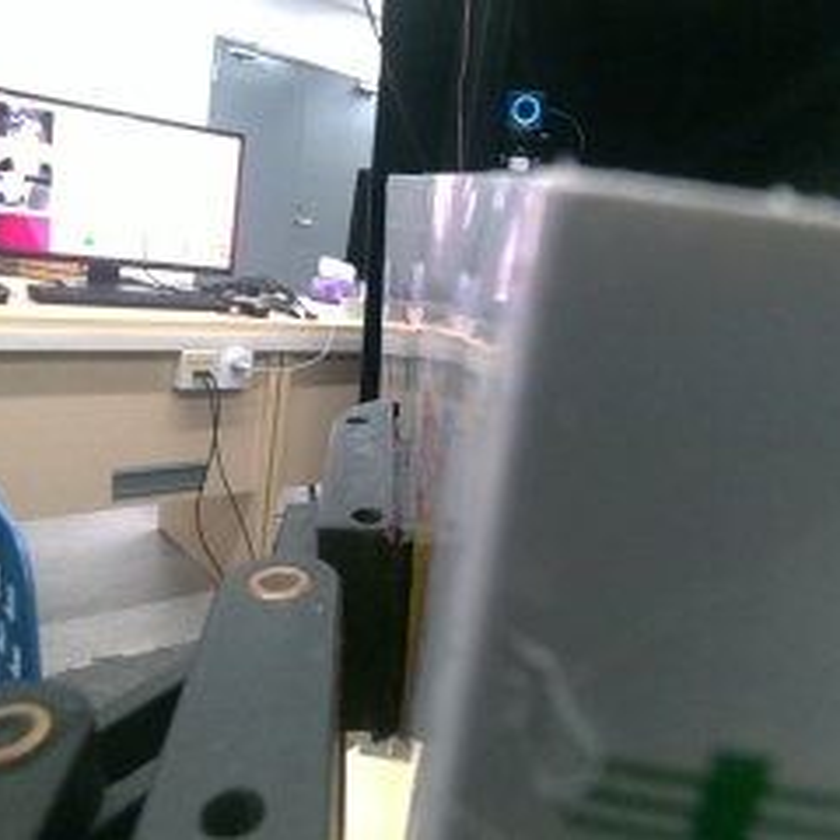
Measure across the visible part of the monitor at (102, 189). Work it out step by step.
Real size ≈ 39.2 cm
Endpoints: (86, 274), (118, 109)
Size in the image = √((118 − 86)² + (274 − 109)²) = 168 px
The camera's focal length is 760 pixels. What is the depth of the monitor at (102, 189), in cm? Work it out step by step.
Distance = focal length × real size ÷ size in the image = 760 × 39.2 ÷ 168 = 177.3 cm
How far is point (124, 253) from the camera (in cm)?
185.7
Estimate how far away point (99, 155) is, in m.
1.76
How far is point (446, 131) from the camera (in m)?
1.52
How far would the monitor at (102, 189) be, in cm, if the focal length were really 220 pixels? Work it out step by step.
Distance = focal length × real size ÷ size in the image = 220 × 39.2 ÷ 168 = 51.3 cm
